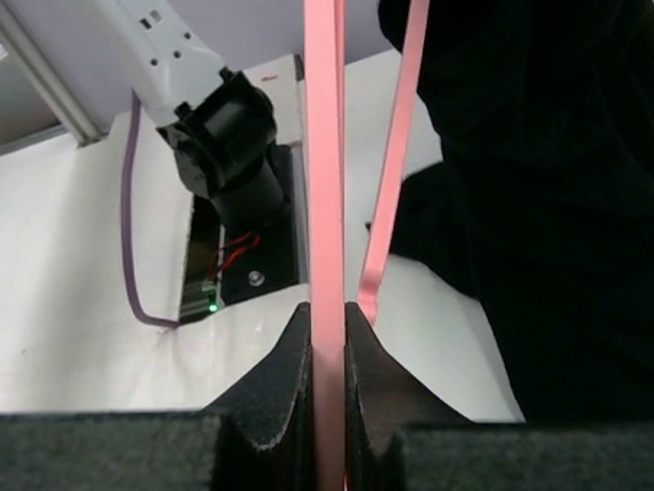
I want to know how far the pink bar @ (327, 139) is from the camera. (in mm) approx. 123 mm
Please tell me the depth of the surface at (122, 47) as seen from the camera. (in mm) approx. 398 mm
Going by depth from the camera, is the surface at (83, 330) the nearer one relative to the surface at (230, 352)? no
